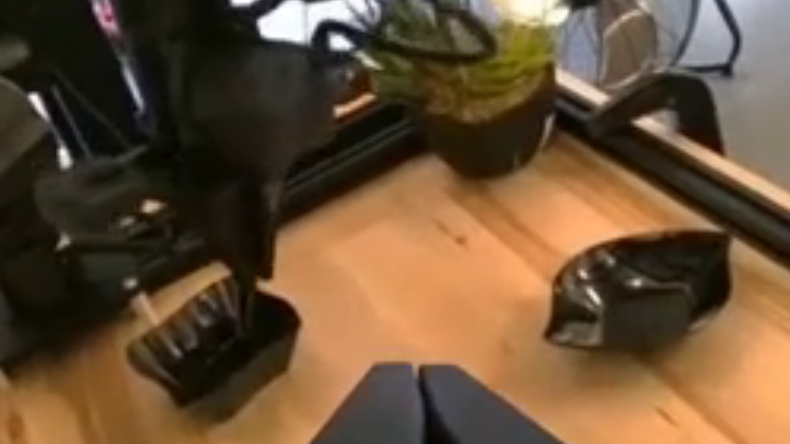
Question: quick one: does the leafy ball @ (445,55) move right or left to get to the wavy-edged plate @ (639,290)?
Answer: Right.

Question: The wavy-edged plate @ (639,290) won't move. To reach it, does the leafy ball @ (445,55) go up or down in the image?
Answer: Down.

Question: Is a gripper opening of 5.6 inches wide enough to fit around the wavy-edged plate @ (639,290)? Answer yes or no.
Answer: Yes.

